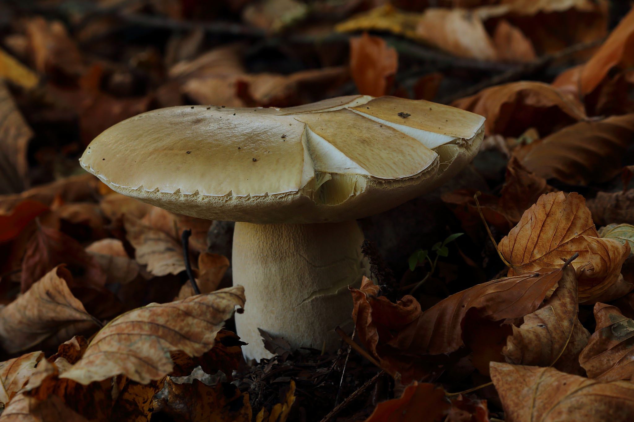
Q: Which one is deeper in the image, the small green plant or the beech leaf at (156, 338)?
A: the small green plant
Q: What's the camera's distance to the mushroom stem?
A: 29.5 cm
